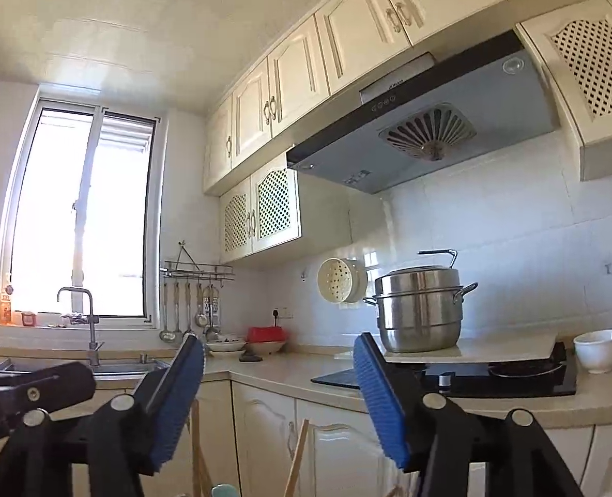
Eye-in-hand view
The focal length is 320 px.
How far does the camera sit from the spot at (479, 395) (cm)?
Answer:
approximately 58.7 centimeters
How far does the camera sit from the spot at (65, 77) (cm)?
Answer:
approximately 132.8 centimeters
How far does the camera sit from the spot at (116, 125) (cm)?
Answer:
approximately 173.9 centimeters
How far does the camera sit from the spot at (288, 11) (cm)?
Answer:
approximately 128.3 centimeters
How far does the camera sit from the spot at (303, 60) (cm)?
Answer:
approximately 126.2 centimeters
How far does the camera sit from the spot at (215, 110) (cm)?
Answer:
approximately 196.2 centimeters
